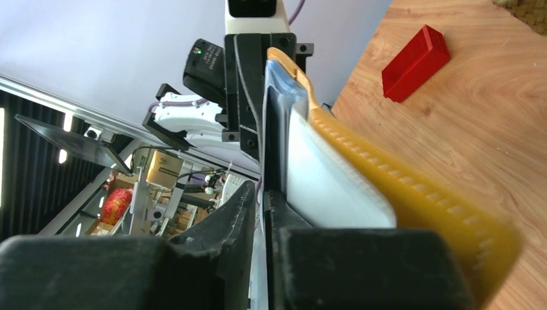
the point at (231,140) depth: 26 centimeters
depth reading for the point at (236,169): 87 centimeters
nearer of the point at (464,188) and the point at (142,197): the point at (464,188)
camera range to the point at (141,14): 68 centimeters
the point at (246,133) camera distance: 24 centimeters
